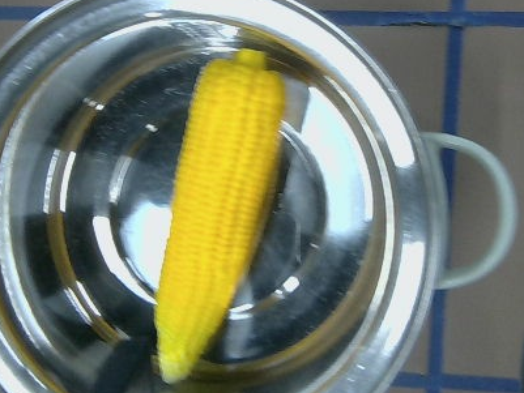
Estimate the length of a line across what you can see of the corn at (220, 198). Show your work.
Actual span ≈ 18.2 cm
Edges: (182, 379), (253, 51)
Span in the image = √((253 − 182)² + (379 − 51)²) = 336 px
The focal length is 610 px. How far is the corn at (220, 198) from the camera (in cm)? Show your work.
Distance = focal length × actual span ÷ span in the image = 610 × 18.2 ÷ 336 = 33.0 cm
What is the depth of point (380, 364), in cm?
26.6
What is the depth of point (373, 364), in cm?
26.9
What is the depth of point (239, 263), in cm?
31.8
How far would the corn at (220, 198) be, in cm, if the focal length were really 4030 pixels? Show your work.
Distance = focal length × actual span ÷ span in the image = 4030 × 18.2 ÷ 336 = 218.3 cm
